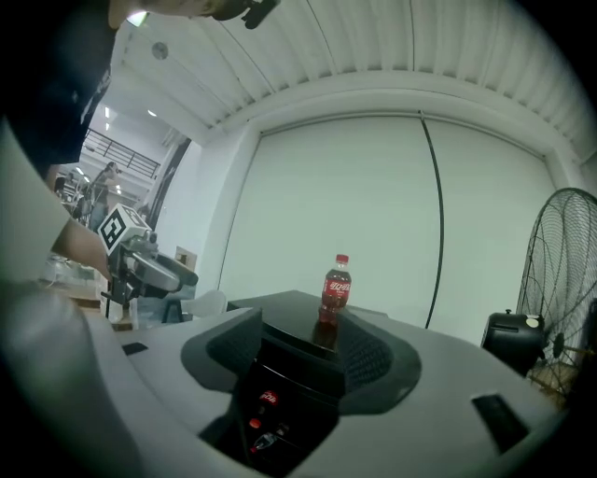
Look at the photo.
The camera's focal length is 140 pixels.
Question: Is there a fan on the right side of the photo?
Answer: Yes, there is.

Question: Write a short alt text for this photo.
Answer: Wide-angle gripper view of a workspace with a dark tabletop in front of a pale wall panel.

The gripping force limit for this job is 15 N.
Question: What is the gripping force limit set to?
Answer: 15 N

Question: what is distance of the spot at [273, 172] to the camera
Reply in plain English.
Answer: The range from the camera to the spot at [273, 172] is 125.9 cm.

Question: how much further is the spot at [194, 164] than the bottle near [336, 291] from the cam
Reply in plain English.
Answer: The depth of the spot at [194, 164] minus the depth of the bottle near [336, 291] comes out to 149.4 cm.

Question: Range to the spot at [365, 299]? Reply in plain English.
Answer: Looking through the camera, the spot at [365, 299] is about 76.1 cm away.

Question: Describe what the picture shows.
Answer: A fisheye view past a gripper's jaws shows a red-capped drink bottle on a dark surface, with a large fan to the right and a person in the background on the left.

Question: Is the spot at [347, 287] more than 50 cm from where the picture was taken?
Answer: Nope

